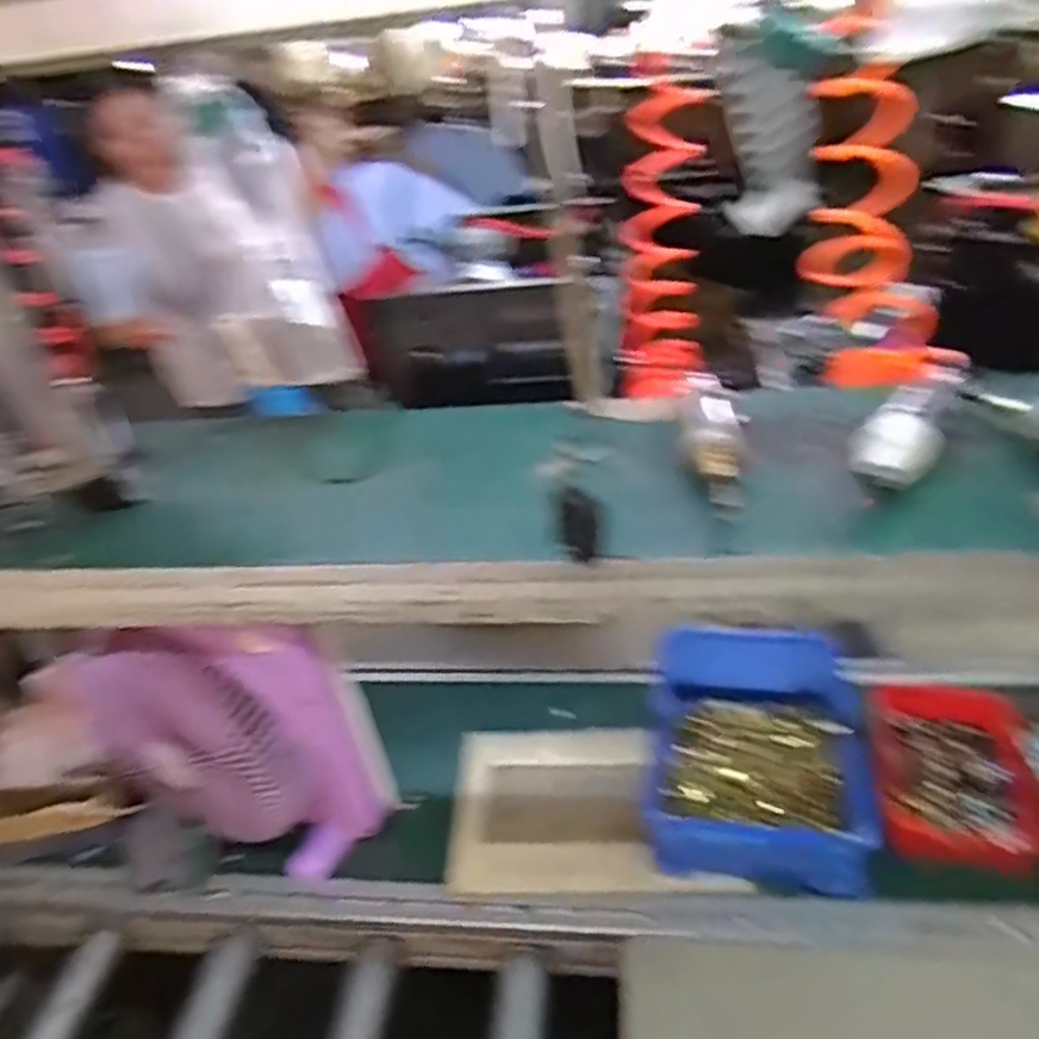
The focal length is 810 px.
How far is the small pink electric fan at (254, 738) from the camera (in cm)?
79.5
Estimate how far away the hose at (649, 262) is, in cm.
100.2
